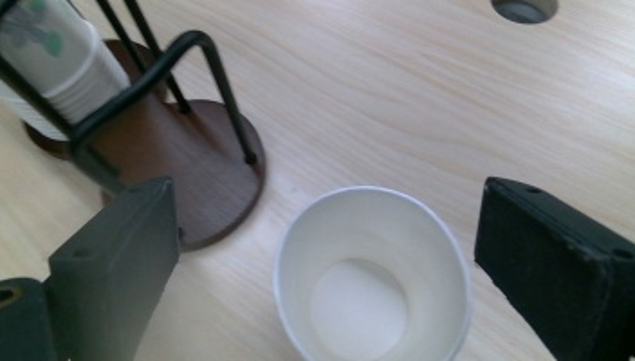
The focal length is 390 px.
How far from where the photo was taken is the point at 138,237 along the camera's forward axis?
0.240 ft

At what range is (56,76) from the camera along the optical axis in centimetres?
21.5

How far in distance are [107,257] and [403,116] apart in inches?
9.19

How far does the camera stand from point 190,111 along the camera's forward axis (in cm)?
26.4

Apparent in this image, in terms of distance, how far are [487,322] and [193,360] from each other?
0.513 ft

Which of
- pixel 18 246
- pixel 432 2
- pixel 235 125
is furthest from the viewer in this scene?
pixel 432 2

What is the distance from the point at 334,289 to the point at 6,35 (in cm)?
21.7

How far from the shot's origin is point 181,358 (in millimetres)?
207

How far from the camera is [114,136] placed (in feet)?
0.846

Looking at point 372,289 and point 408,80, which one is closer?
point 372,289

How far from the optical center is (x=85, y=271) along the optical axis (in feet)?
0.200

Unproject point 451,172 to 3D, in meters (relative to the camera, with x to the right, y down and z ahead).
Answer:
(0.083, -0.005, 0.250)

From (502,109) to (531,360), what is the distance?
153 mm

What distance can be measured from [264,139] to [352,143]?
0.196 feet

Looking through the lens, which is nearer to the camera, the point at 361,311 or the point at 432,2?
the point at 361,311

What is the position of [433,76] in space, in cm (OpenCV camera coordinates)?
(8.2, -7.4, 28.4)

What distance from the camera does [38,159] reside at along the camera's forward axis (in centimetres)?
26.5

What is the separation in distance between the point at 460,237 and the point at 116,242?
205mm

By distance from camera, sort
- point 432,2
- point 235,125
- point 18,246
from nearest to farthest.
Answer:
point 235,125, point 18,246, point 432,2

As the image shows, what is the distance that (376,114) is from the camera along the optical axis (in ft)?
0.891

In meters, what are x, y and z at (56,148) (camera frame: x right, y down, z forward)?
(-0.179, -0.022, 0.255)

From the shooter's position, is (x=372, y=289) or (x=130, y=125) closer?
(x=372, y=289)

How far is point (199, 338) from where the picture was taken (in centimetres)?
21.1
